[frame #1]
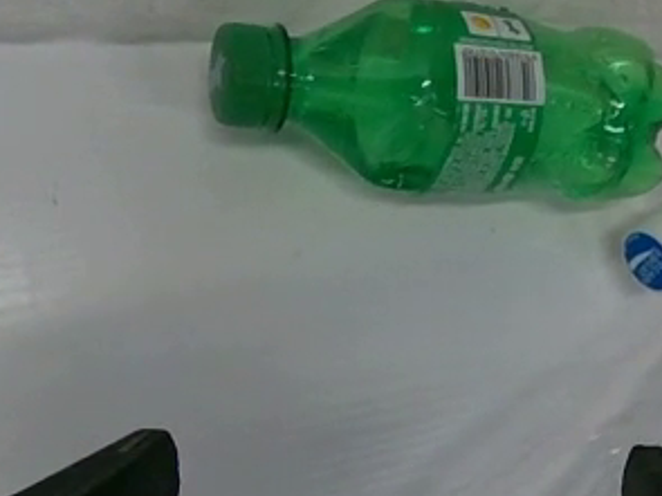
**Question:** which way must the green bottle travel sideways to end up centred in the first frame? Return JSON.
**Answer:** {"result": "left"}

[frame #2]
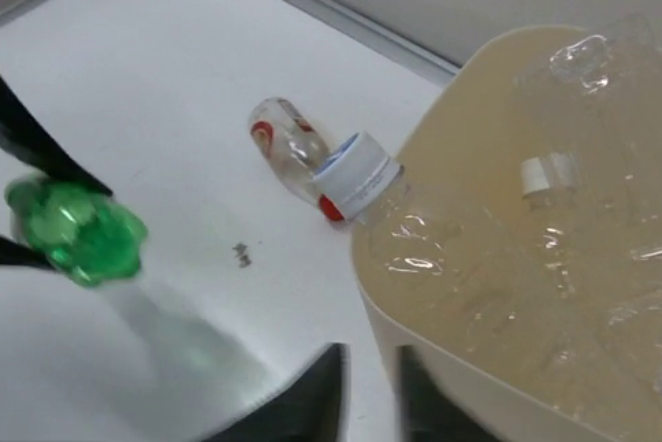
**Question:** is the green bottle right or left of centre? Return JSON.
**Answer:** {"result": "left"}

